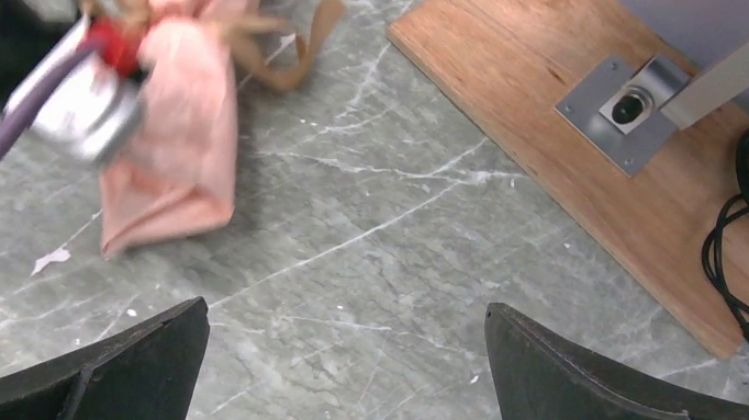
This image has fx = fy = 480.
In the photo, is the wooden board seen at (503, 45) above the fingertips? Yes.
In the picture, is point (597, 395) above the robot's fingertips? No.
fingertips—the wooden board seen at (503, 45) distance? 42.6 centimeters.
